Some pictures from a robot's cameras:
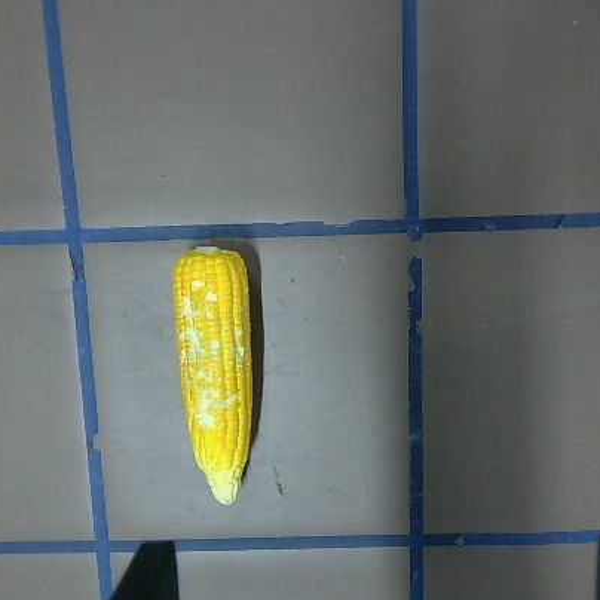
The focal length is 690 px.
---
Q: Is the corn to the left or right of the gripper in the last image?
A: Left.
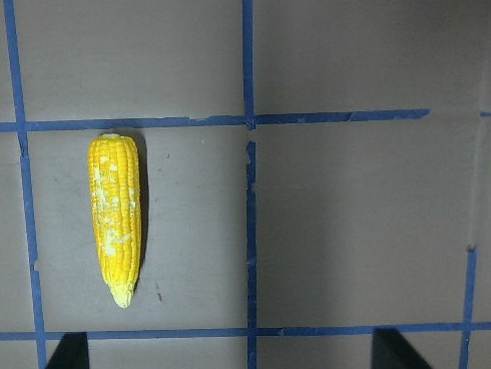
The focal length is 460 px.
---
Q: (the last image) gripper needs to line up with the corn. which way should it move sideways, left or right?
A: Left.
